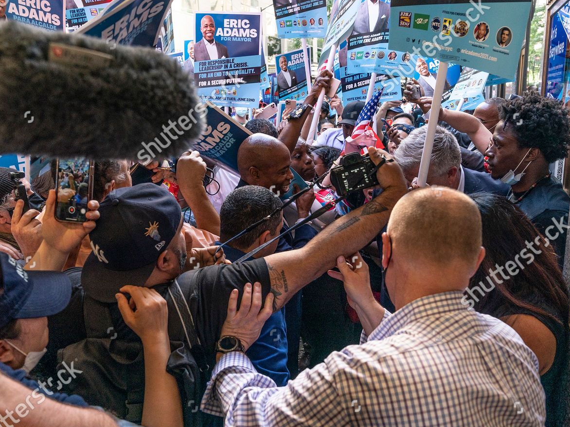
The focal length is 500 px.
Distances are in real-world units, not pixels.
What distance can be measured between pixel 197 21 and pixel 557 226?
576 cm

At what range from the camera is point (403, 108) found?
8.11 metres

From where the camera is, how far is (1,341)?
153 cm

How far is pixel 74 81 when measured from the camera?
70cm

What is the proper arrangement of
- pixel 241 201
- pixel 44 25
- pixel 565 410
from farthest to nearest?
pixel 44 25 > pixel 241 201 > pixel 565 410

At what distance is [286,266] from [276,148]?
1.55m

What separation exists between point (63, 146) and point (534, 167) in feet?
9.99

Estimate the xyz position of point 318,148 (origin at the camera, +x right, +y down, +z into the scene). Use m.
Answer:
(0.36, -0.68, 5.26)

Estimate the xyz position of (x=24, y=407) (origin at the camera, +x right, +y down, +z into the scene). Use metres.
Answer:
(-0.56, 0.42, 1.07)

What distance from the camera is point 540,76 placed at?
159 inches

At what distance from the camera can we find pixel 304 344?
11.9 ft

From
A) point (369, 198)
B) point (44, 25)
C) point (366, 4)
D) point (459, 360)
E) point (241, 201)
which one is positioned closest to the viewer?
point (459, 360)

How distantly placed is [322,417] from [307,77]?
6.22 m

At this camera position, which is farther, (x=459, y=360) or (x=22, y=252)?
(x=22, y=252)

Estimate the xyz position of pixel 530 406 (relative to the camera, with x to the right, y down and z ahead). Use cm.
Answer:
(67, 52, 133)

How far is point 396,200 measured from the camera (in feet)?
7.10

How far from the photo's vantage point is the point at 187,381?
1.65 metres

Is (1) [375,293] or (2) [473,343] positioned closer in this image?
(2) [473,343]

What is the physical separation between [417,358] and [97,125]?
94 cm

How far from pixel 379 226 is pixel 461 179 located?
1.46 metres

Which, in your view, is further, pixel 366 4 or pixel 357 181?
pixel 366 4

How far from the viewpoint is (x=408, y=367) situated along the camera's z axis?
124cm

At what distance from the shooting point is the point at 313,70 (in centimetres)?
2554
